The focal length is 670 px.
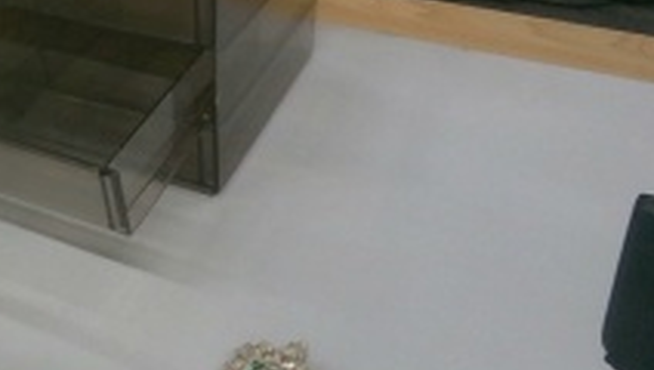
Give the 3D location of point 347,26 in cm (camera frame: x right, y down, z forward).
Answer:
(1.2, -10.7, 45.8)

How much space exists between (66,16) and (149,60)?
0.127ft

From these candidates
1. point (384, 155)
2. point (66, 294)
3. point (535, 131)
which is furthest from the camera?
point (535, 131)

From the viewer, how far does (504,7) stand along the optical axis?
6.181 feet

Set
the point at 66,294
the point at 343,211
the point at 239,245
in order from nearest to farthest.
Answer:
the point at 66,294 → the point at 239,245 → the point at 343,211

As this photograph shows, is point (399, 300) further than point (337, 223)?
No

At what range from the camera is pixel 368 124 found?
34.1 centimetres

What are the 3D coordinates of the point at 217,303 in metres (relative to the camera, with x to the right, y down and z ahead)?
(-0.041, 0.044, 0.247)

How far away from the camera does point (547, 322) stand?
25.8 cm

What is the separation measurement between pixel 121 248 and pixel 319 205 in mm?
86

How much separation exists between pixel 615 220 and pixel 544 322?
0.071 metres

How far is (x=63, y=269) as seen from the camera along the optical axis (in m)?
0.251

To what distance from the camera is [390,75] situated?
14.87 inches

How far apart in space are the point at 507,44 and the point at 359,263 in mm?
242

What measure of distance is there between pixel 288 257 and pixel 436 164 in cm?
9.1

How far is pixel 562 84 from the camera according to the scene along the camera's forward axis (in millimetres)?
382

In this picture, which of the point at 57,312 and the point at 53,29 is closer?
the point at 57,312

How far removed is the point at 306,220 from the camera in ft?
0.936

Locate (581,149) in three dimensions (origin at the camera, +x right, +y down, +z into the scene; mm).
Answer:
(117, -17, 339)

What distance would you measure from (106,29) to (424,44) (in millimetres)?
209

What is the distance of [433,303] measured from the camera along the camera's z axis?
0.847 ft

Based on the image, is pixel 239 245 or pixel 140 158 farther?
pixel 239 245

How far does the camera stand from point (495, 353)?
0.245m
